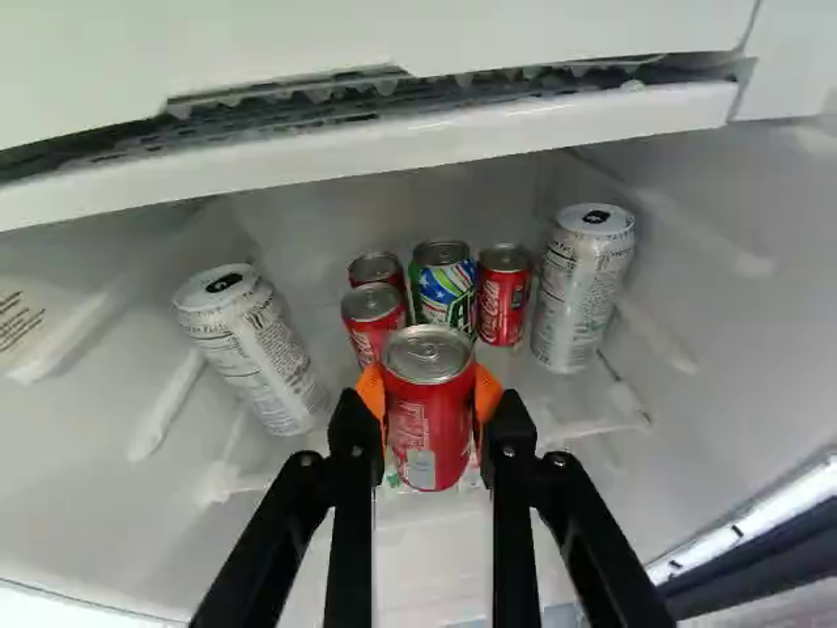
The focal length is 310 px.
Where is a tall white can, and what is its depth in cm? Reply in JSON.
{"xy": [260, 351], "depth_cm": 23.2}
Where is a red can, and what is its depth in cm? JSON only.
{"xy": [428, 453], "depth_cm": 19.3}
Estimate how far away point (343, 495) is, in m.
0.111
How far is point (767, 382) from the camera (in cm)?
17.1
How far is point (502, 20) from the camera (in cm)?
9.5
